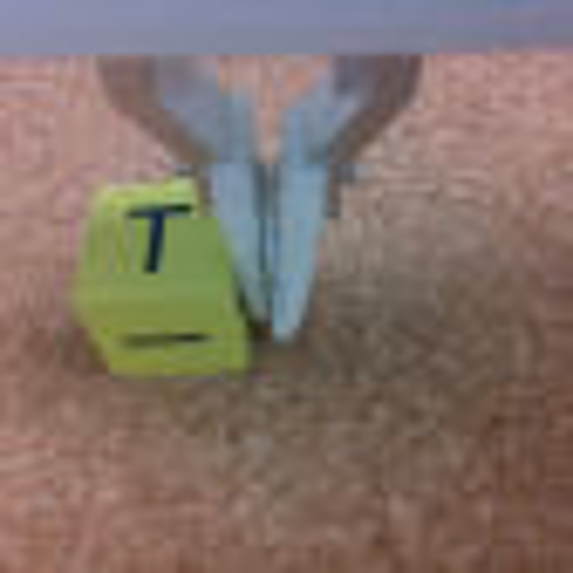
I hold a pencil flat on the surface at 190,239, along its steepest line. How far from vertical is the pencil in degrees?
About 73°
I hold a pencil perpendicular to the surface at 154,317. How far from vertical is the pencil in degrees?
About 79°
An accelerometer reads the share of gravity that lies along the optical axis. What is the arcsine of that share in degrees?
About 52°
